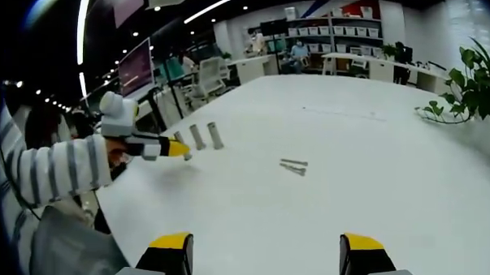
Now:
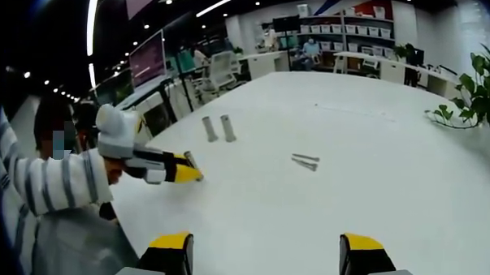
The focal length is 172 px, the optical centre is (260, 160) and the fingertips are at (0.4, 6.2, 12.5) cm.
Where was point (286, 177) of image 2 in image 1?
[276, 182]
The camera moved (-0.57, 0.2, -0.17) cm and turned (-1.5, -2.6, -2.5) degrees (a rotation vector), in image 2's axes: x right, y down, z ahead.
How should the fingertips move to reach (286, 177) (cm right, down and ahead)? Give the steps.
In image 1: (276, 182)
Lens distortion: small
Corrected for the turn = (276, 182) rotated by (1.5, 2.6, 2.5) degrees = (283, 178)
Parallax in x = 283 - 286 = -3 px, too small to triangulate
Depth ≈ 28.7 cm
Right of the camera ≈ 4.3 cm
Down from the camera ≈ 3.0 cm
From the fingertips = (right, down, depth) - fingertips = (4.3, 3.0, 28.7) - (0.4, 6.2, 12.5) = (3.9, -3.2, 16.2) cm
Would the fingertips close on that exact spot? no
